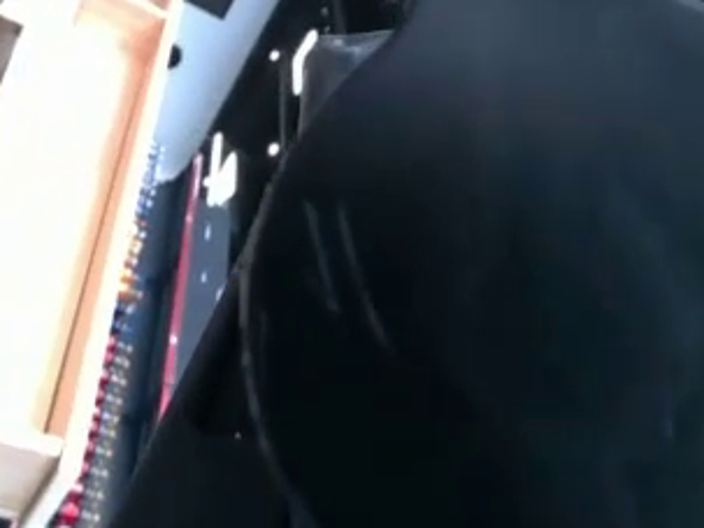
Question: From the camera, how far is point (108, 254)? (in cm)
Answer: 97.5 cm

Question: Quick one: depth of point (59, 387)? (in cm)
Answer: 81.2 cm

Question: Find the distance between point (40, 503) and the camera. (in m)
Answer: 0.746 m

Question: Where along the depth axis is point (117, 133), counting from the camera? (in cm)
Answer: 124.2 cm

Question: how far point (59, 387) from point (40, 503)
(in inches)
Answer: 4.8 in

